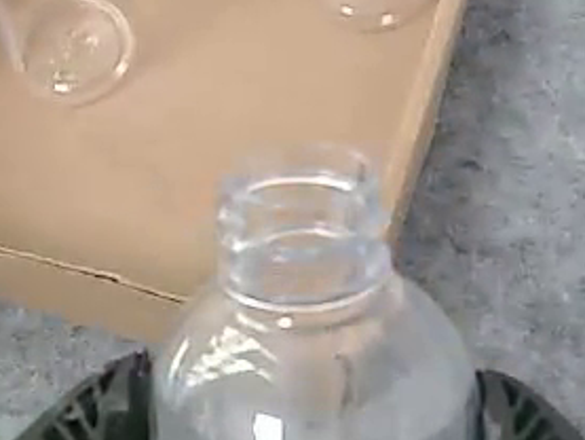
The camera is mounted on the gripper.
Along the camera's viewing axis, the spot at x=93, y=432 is 12 cm out.
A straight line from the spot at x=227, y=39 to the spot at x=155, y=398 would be 19 cm long.
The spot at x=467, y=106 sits 28 cm from the camera.
